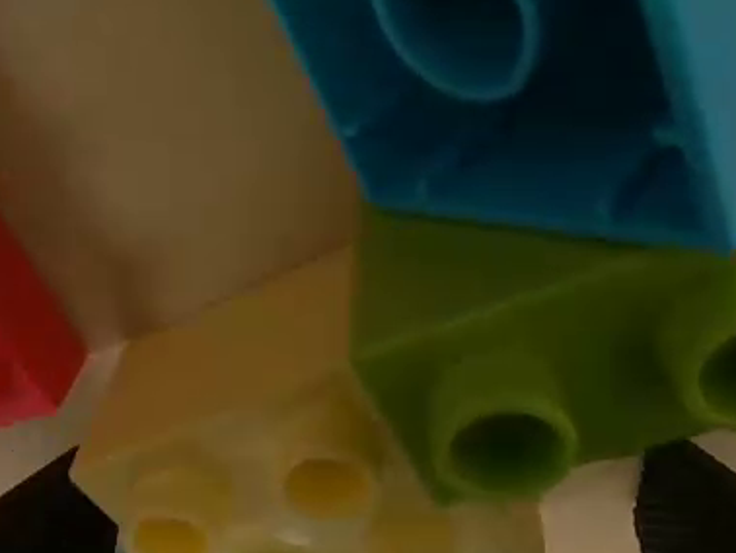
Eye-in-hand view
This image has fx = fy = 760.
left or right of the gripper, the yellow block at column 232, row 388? left
